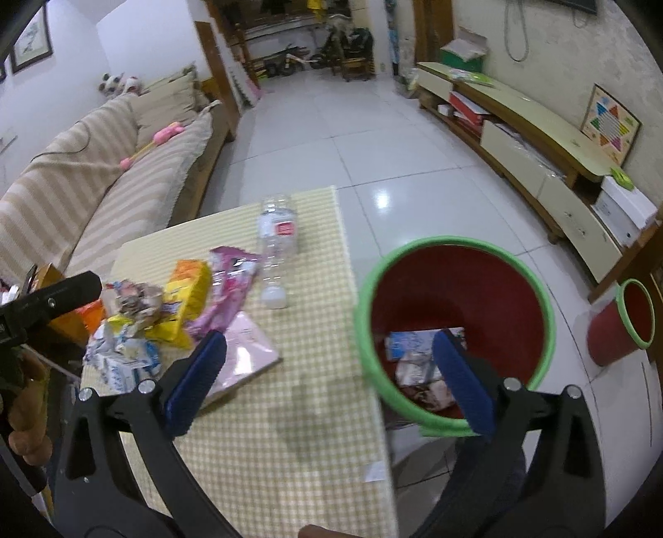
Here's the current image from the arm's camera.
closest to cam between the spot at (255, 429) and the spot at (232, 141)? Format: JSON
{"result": "spot at (255, 429)"}
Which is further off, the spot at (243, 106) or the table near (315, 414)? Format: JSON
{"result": "spot at (243, 106)"}
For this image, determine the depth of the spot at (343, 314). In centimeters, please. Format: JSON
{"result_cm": 30.4}
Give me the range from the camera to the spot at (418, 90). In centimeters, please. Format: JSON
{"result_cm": 175.5}
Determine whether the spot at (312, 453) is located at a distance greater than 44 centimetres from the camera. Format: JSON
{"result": false}
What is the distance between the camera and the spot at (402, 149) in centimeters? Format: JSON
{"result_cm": 132.6}
